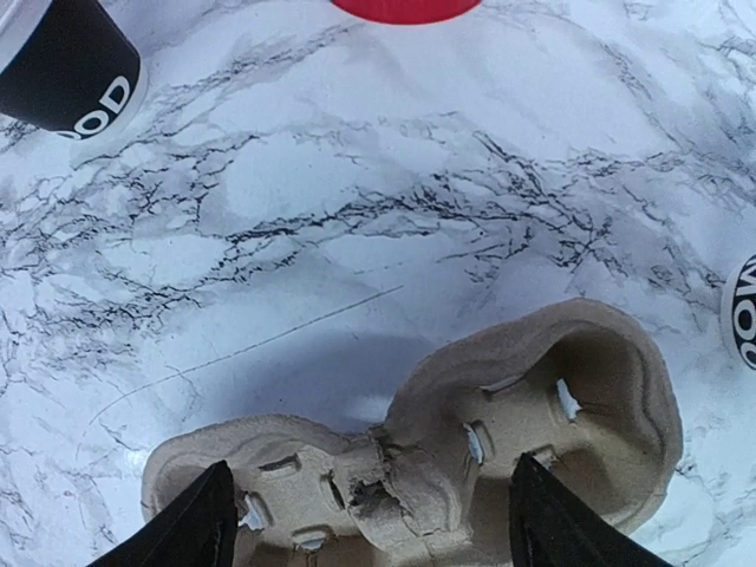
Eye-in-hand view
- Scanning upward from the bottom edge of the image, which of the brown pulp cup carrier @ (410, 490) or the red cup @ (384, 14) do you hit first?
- the brown pulp cup carrier
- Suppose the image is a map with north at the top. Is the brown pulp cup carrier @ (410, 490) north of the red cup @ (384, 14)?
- no
